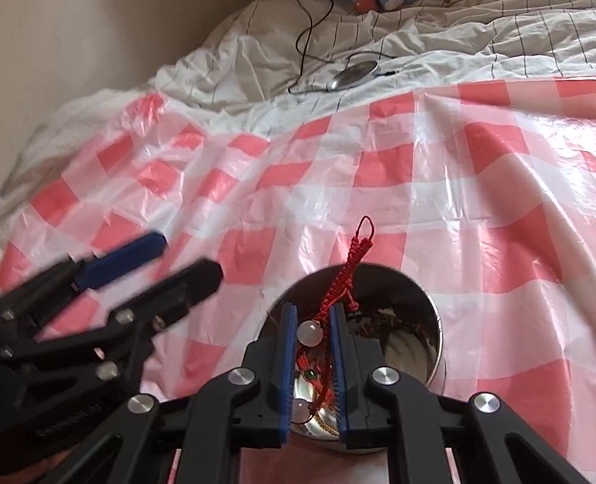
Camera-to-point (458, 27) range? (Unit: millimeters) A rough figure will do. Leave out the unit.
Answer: 466
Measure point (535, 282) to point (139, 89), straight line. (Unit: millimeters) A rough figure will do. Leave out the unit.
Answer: 632
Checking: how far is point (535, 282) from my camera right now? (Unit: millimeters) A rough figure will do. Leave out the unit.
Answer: 151
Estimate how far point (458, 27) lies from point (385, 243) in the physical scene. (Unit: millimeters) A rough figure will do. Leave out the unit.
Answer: 527
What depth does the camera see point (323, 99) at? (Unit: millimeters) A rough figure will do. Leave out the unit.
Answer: 501
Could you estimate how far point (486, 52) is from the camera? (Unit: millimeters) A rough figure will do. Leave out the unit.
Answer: 405
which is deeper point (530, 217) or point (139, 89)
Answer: point (139, 89)
